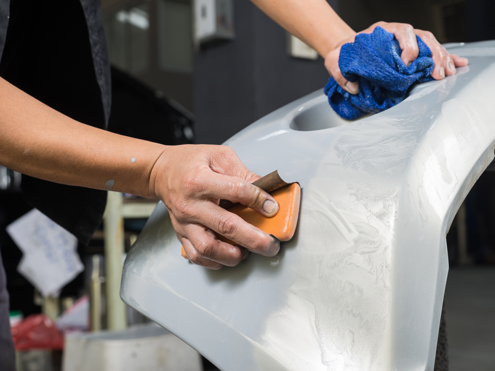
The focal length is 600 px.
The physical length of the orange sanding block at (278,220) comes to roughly 12.0 cm.
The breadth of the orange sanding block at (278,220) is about 6.1 cm.
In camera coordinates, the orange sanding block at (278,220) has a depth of 54.9 cm.
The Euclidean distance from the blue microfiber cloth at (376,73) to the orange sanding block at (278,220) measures 20.7 cm.
